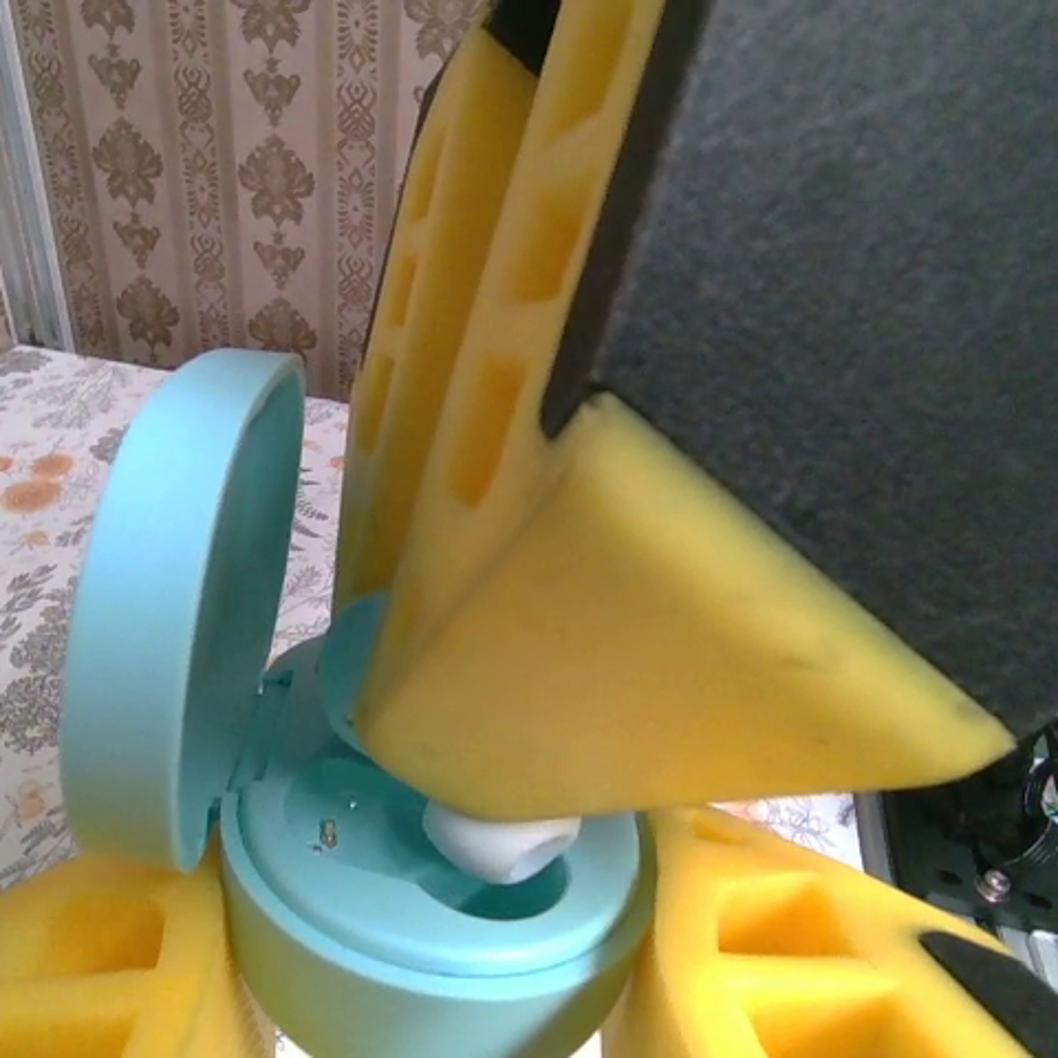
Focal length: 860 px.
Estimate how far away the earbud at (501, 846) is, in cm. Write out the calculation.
Actual span ≈ 1.1 cm
Edges: (430, 839), (561, 853)
Apparent span = sqrt((561 - 430)^2 + (853 - 839)^2) = 132 px
Depth = focal length * actual span / apparent span = 860 * 1.1 / 132 = 7.2 cm
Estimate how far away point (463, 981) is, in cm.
6.1
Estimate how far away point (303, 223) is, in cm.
72.6
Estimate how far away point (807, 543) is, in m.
0.04
